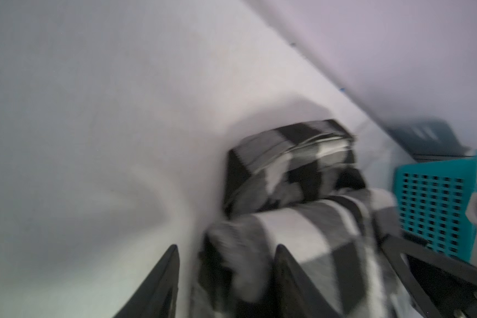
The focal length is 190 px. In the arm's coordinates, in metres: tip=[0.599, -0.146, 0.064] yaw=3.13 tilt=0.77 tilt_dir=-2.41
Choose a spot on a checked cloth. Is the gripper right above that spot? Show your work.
Checked cloth: at (297, 170)
Going straight down, the gripper lands at: (197, 234)
Offset right in the image ≈ 0.084 m
Offset up in the image ≈ 0.037 m
Image right, in the arm's axes = (cos(yaw), sin(yaw)) = (cos(3.13), sin(3.13)) = (-1.000, 0.012)
Image up, in the arm's axes = (-sin(yaw), cos(yaw)) = (-0.012, -1.000)
Move = offset right × image right + offset up × image up = 0.084 × (-1.000, 0.012) + 0.037 × (-0.012, -1.000) = (-0.084, -0.036) m
New position = tip + move = (0.599, -0.146) + (-0.084, -0.036) = (0.515, -0.182) m
Distance to move = √((-0.084)² + (-0.036)²) = 0.091 m
Lined up (within 0.02 m)? 0.091 ≥ 0.02, so no
